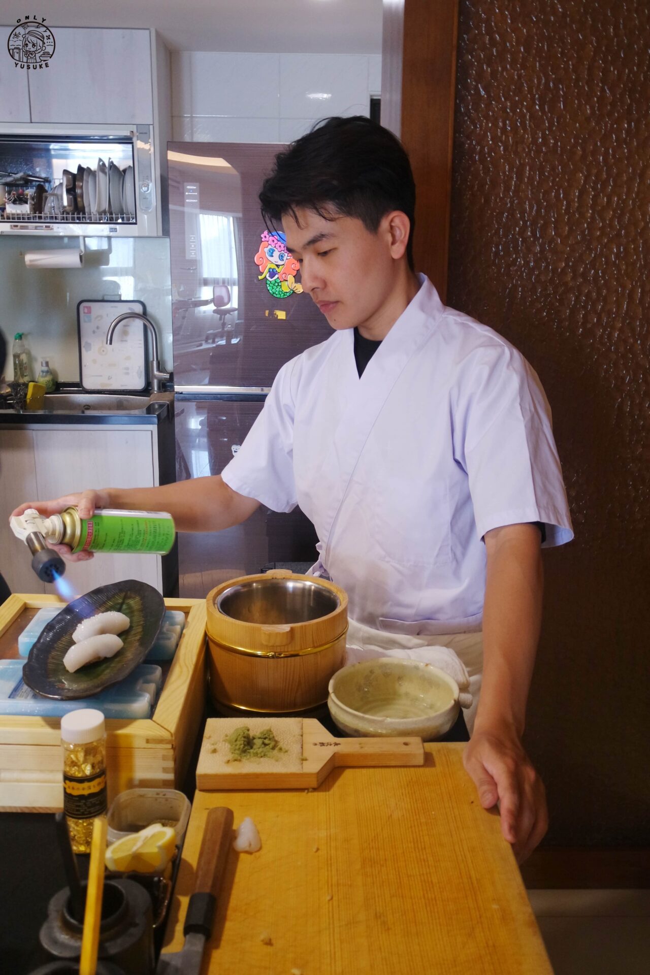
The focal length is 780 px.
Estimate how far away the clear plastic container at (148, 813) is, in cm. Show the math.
Edge pixels: (107, 817), (189, 817)
Real span ≈ 8.1 cm
Span in pixels = 189 − 107 = 82 px
Depth = focal length × real span ÷ span in pixels = 780 × 8.1 ÷ 82 = 77.0 cm
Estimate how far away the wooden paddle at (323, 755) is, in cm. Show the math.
Edge pixels: (200, 755), (425, 755)
Real span ≈ 23.7 cm
Span in pixels = 425 − 200 = 225 px
Depth = focal length × real span ÷ span in pixels = 780 × 23.7 ÷ 225 = 82.2 cm
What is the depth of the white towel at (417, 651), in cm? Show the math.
Edge pixels: (347, 636), (470, 684)
Real span ≈ 19.4 cm
Span in pixels = √((470 − 347)² + (684 − 636)²) = 132 px
Depth = focal length × real span ÷ span in pixels = 780 × 19.4 ÷ 132 = 114.6 cm
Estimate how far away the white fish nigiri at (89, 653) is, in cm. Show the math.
Edge pixels: (63, 663), (121, 639)
Real span ≈ 7.1 cm
Span in pixels = √((121 − 63)² + (663 − 639)²) = 63 px
Depth = focal length × real span ÷ span in pixels = 780 × 7.1 ÷ 63 = 87.9 cm
